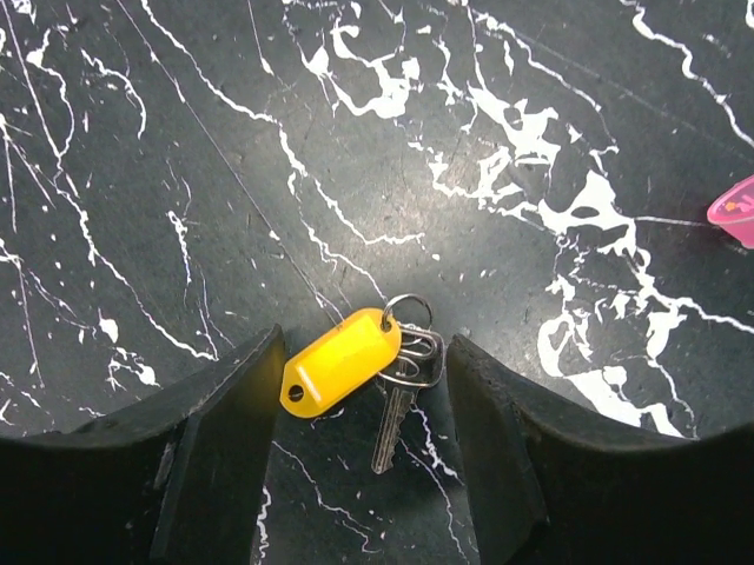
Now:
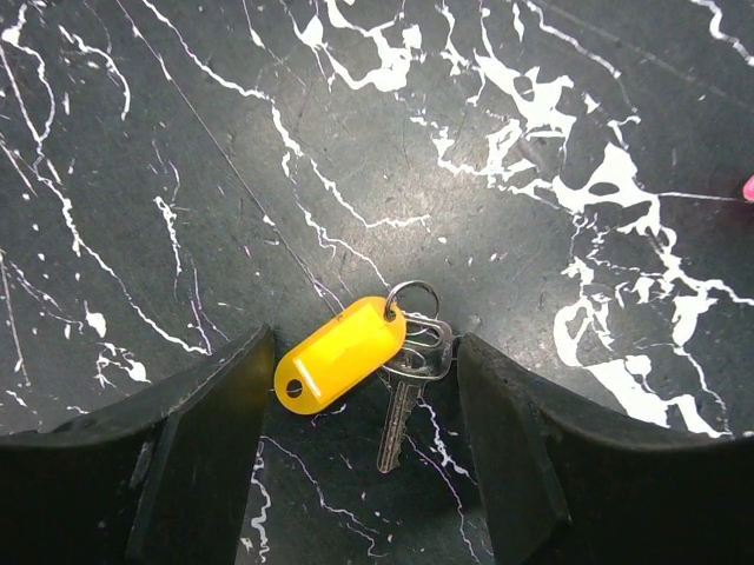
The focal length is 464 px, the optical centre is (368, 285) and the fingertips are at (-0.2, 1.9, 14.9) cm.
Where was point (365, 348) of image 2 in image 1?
[363, 356]
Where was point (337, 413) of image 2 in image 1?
[335, 417]
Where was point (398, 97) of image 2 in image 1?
[397, 123]
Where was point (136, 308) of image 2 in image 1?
[147, 316]
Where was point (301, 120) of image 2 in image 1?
[306, 143]
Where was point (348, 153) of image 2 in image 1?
[349, 174]
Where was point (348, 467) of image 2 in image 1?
[344, 468]
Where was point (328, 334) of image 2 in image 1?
[328, 343]
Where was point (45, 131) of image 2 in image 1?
[65, 147]
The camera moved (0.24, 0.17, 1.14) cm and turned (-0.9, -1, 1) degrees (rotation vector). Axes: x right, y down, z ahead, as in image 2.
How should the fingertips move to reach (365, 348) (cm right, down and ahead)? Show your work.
Same point in image 1: (363, 356)
Lens distortion: small
Corrected for the turn = (363, 356) rotated by (0.9, 1, -1) degrees = (372, 349)
Parallax in x = 372 - 365 = 7 px, too small to triangulate
Estimated depth ~ 14.7 cm
Right of the camera = (x - centre x) * depth / focal length = (365 - 368) * 14.7 / 464 = -0.1 cm
Down from the camera = (y - centre y) * depth / focal length = (348 - 285) * 14.7 / 464 = 2.0 cm
Offset = (right, down, depth) - fingertips = (-0.1, 2.0, 14.7) - (-0.2, 1.9, 14.9) = (0.1, 0.1, -0.2) cm
Would closing now pinch that exact spot? yes
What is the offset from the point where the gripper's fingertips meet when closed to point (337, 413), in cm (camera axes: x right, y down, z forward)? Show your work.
Same point in image 1: (335, 417)
Lens distortion: small
Corrected for the turn = (335, 417) rotated by (0.9, 1, -1) degrees = (345, 410)
Parallax in x = 345 - 337 = 8 px, too small to triangulate
Estimated depth ~ 15.5 cm
Right of the camera = (x - centre x) * depth / focal length = (337 - 368) * 15.5 / 464 = -1.0 cm
Down from the camera = (y - centre y) * depth / focal length = (413 - 285) * 15.5 / 464 = 4.3 cm
Offset = (right, down, depth) - fingertips = (-1.0, 4.3, 15.5) - (-0.2, 1.9, 14.9) = (-0.8, 2.4, 0.6) cm
Would closing now pinch that exact spot? no
